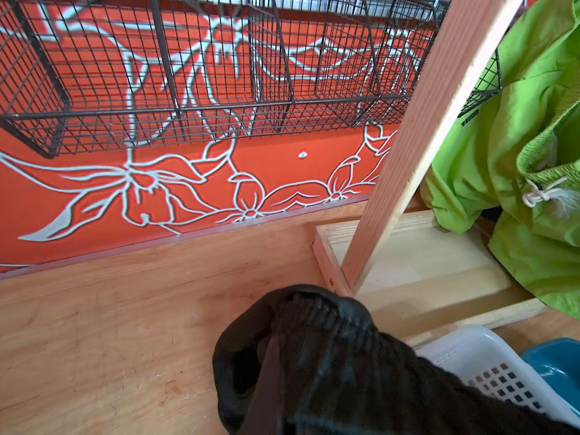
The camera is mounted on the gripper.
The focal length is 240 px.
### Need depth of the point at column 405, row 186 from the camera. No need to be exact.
26 cm

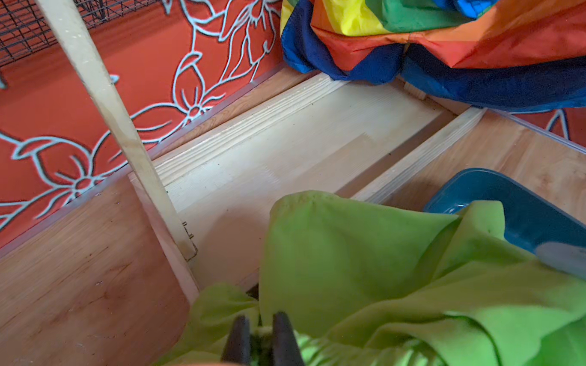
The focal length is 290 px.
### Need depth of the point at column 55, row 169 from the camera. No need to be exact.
39 cm

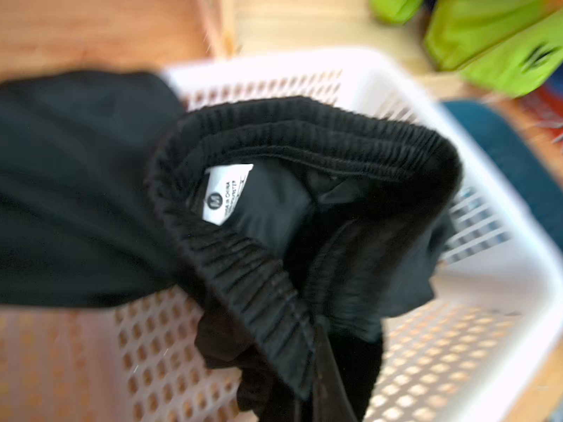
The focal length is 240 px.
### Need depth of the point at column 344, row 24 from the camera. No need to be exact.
41 cm

